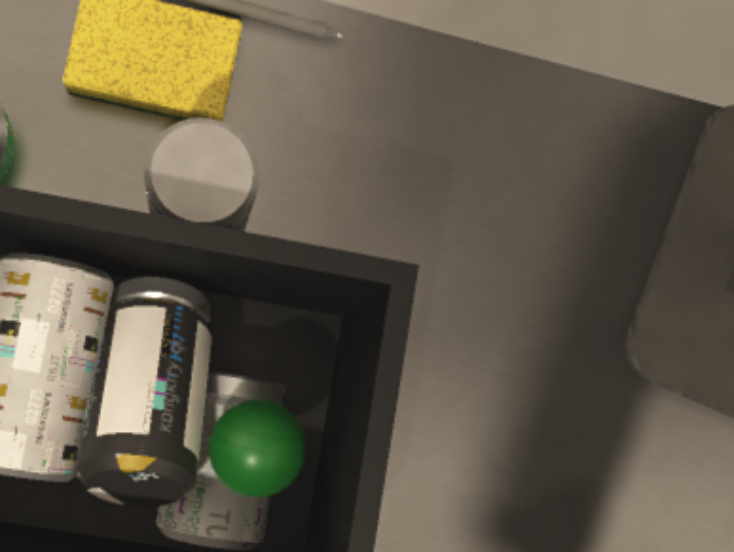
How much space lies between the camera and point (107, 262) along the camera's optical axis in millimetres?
626

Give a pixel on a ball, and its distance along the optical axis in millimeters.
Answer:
[256,448], 553 millimeters

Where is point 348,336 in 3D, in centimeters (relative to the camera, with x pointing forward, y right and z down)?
(65.6, -1.3, 4.0)

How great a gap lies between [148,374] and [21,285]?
8.5cm

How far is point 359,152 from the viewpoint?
0.722 m

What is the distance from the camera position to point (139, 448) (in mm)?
532

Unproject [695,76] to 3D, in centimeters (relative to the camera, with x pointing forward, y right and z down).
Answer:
(167.8, 52.9, -32.1)

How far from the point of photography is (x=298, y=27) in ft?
2.356

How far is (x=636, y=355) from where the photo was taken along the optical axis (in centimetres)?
72.7

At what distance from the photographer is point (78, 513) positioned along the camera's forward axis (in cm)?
65.0

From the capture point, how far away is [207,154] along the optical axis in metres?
0.578

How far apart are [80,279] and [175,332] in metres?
0.062

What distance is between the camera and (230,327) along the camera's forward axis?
685 millimetres
